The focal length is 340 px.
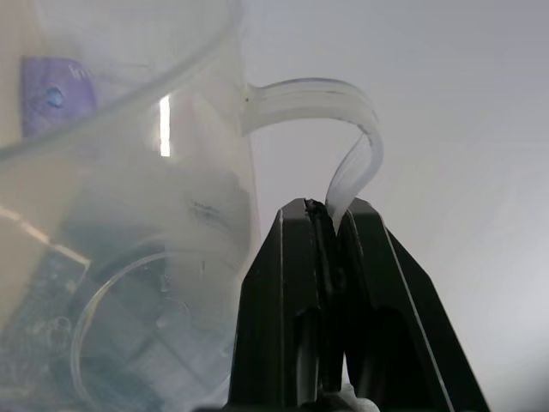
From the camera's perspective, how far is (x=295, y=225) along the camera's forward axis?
7.1cm

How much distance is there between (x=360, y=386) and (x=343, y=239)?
0.028 meters

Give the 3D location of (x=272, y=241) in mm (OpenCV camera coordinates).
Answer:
(-1, 8, 69)

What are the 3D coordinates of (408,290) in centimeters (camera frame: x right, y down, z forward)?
(2.4, 1.6, 6.1)

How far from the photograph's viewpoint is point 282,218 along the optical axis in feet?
0.225

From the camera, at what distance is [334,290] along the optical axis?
0.065 m

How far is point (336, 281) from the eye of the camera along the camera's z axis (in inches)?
2.62

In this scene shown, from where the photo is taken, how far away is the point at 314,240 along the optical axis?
0.070m

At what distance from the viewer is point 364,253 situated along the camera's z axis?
65 millimetres

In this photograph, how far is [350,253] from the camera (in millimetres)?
67

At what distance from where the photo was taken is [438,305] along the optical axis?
61 mm

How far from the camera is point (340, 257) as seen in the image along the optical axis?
0.232 ft

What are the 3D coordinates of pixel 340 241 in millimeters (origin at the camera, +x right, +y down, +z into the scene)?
(14, 8, 73)
